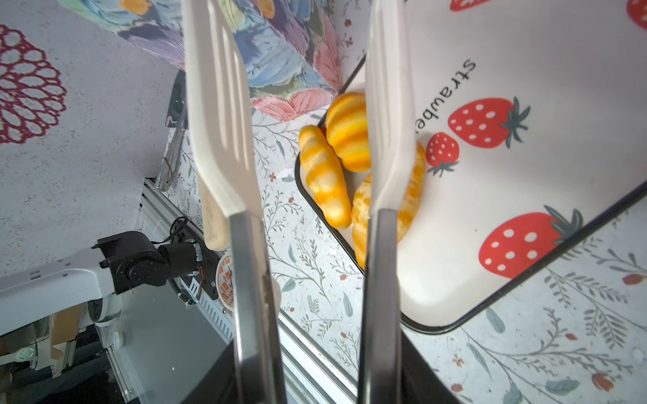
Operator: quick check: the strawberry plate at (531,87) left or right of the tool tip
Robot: right
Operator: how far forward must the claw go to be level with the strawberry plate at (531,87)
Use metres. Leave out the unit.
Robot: 0.162
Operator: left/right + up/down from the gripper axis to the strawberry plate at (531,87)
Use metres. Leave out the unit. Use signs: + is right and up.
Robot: [0.194, 0.078]
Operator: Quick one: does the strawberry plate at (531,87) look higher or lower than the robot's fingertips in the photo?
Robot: higher
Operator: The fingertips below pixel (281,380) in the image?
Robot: no
